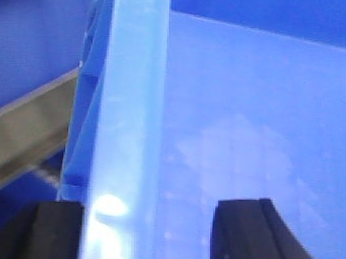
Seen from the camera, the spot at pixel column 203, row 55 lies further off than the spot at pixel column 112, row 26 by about 20.3 cm.
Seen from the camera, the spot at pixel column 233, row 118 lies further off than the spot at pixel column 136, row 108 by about 19.9 cm.
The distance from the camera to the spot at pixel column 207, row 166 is 29.7 cm.
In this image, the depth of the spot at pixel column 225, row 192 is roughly 29.2 cm.
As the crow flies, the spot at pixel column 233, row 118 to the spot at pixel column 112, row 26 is 19.2 cm.
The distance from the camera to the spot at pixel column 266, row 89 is 33.1 cm.
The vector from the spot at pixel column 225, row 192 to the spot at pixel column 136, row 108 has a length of 18.5 cm.
